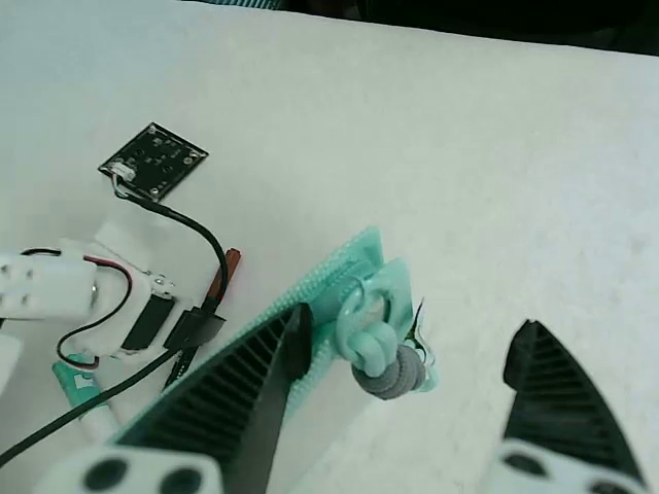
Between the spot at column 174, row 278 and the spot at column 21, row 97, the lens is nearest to the spot at column 174, row 278.
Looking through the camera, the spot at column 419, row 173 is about 13 inches away.
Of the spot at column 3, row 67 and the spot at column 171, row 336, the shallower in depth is the spot at column 171, row 336.
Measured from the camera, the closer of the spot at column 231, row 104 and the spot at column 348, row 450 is the spot at column 348, row 450.
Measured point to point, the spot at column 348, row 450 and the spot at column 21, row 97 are 17 inches apart.
